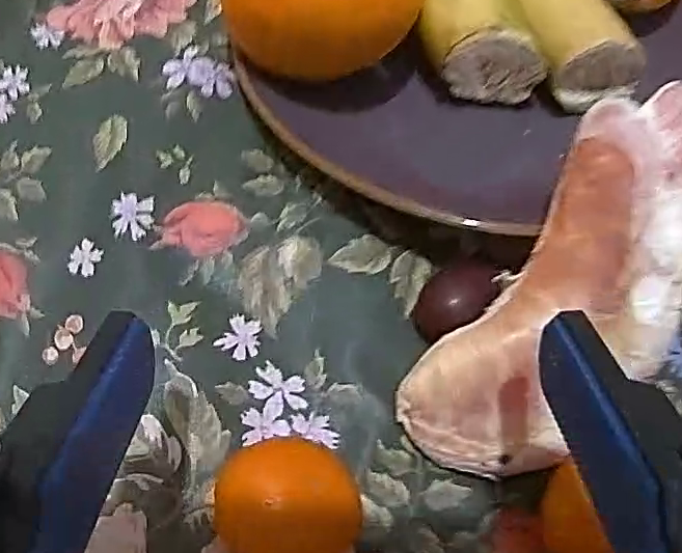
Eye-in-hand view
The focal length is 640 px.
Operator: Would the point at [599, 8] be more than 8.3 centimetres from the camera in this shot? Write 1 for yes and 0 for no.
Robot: 1
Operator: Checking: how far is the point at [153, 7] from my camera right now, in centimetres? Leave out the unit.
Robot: 22.9
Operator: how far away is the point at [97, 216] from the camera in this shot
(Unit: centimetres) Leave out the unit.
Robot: 18.1
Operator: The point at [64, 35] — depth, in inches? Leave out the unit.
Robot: 8.6
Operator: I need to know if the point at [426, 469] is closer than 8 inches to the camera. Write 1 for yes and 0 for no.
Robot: 1
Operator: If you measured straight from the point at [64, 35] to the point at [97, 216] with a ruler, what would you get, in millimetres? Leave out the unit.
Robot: 89
